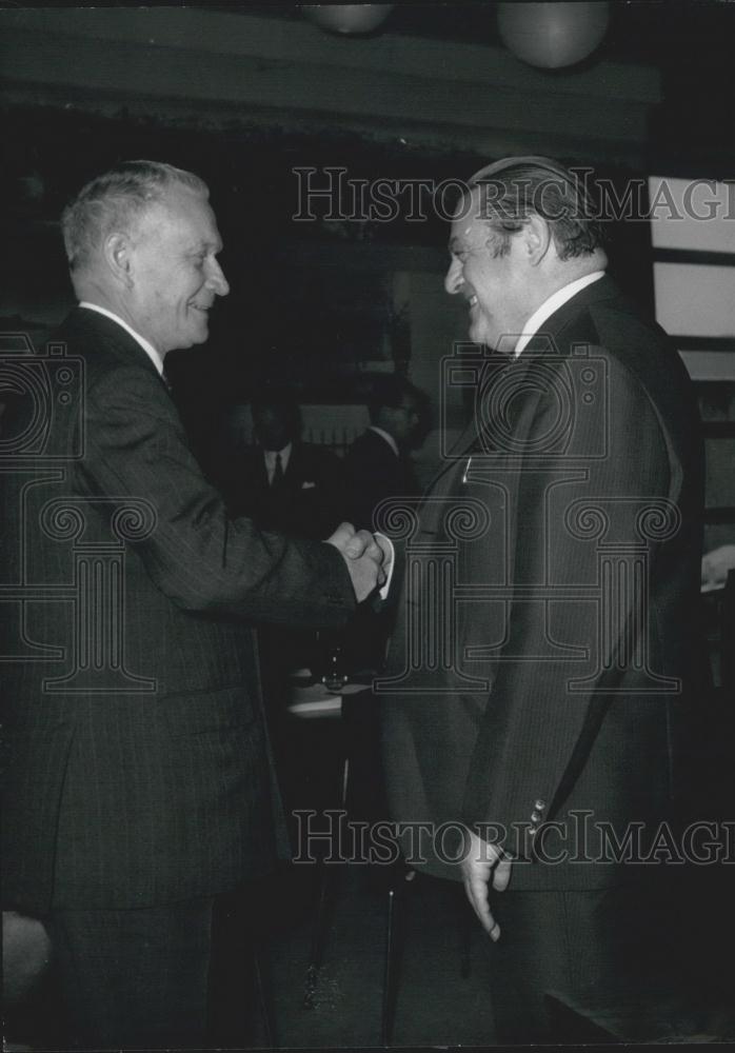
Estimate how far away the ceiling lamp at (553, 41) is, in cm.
246.9
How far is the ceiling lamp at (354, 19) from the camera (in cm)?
243.4
